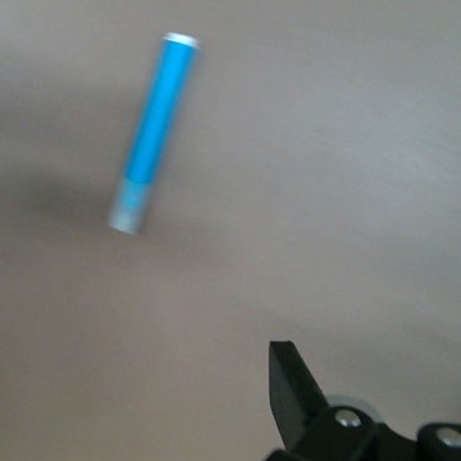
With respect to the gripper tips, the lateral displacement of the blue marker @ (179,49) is 23 millimetres right.
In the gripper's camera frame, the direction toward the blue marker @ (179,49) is up.
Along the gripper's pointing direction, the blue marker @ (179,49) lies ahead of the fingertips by 143 millimetres.
